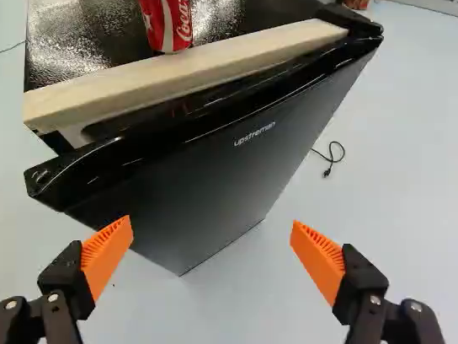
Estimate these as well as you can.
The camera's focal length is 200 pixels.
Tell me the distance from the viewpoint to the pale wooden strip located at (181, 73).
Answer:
Roughly 23.9 centimeters.
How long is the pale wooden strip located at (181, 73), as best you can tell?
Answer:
42.9 centimeters, roughly.
